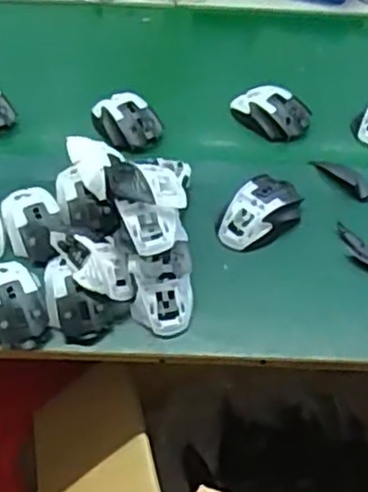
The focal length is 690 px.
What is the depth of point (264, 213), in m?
0.800
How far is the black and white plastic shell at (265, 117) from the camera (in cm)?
96.5
